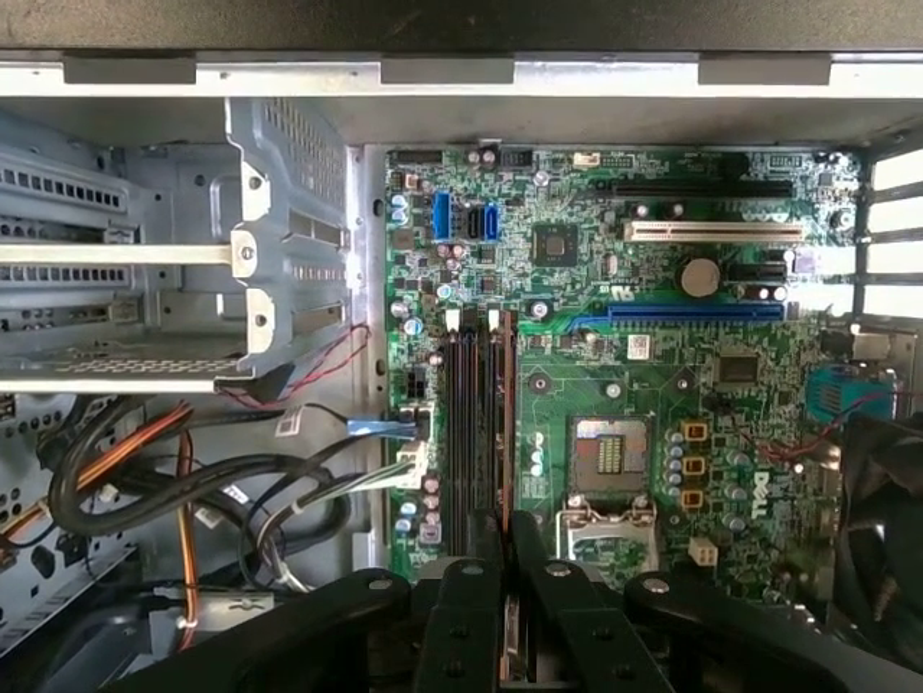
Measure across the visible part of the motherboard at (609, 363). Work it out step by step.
Physical size ≈ 22.7 cm
Endpoints: (388, 350), (815, 376)
Apparent size = √((815 − 388)² + (376 − 350)²) = 428 px
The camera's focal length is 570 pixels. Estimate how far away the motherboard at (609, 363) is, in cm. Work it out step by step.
Distance from the camera = focal length × physical size ÷ apparent size = 570 × 22.7 ÷ 428 = 30.2 cm
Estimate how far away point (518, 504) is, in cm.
30.9
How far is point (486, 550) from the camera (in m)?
0.133
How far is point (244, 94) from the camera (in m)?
0.138
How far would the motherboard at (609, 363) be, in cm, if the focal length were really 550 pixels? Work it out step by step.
Distance from the camera = focal length × physical size ÷ apparent size = 550 × 22.7 ÷ 428 = 29.2 cm
